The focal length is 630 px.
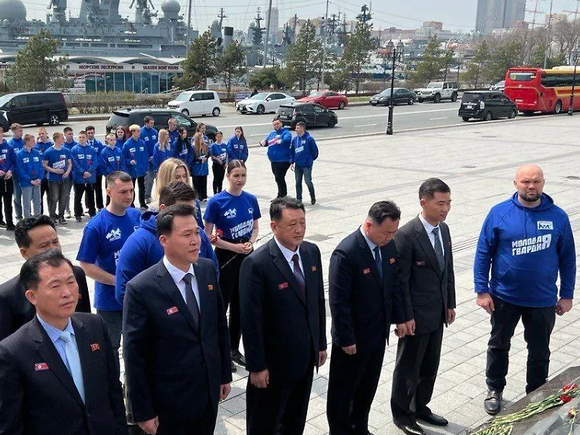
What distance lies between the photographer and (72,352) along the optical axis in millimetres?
3046

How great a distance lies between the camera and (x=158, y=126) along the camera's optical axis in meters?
22.5

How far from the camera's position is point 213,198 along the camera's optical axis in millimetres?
6187

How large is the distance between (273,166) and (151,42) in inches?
2680

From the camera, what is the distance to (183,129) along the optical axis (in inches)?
530

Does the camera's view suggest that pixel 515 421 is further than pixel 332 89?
No

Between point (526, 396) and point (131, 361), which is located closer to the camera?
point (131, 361)

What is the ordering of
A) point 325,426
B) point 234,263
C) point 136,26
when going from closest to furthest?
1. point 325,426
2. point 234,263
3. point 136,26

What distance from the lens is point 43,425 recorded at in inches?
115

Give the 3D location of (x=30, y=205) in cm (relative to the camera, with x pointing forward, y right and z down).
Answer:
(1135, -480, -22)

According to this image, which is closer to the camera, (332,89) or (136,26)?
(332,89)

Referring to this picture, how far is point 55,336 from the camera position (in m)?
3.01

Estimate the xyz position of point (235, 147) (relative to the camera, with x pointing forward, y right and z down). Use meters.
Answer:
(13.20, -1.16, -1.48)

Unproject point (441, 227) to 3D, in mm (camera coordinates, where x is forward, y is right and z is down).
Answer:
(5188, 1235, 77)

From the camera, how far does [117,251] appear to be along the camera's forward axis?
5.15 m

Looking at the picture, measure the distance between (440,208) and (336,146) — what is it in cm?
1921

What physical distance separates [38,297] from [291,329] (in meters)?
1.80

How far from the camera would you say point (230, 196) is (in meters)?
6.24

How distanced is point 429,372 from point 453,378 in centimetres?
102

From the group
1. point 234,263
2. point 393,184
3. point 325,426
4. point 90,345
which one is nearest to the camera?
point 90,345

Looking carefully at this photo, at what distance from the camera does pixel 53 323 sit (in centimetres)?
301

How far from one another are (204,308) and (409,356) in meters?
2.09

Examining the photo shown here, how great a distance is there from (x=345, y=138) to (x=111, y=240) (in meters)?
22.5
